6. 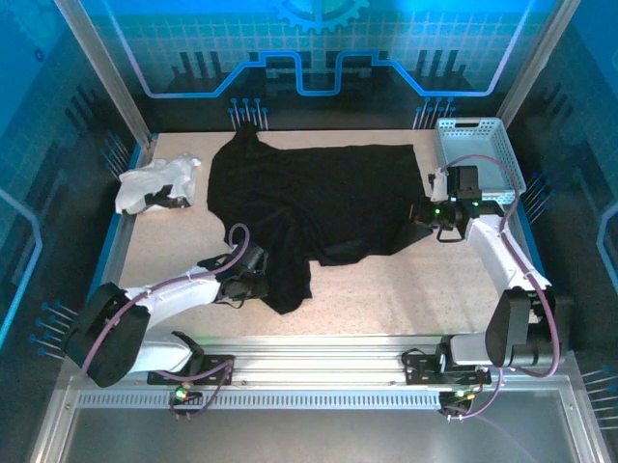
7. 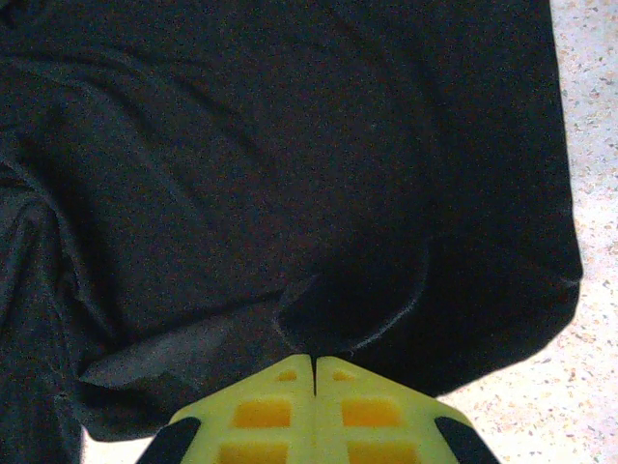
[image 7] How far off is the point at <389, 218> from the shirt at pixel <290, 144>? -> 8.7 cm
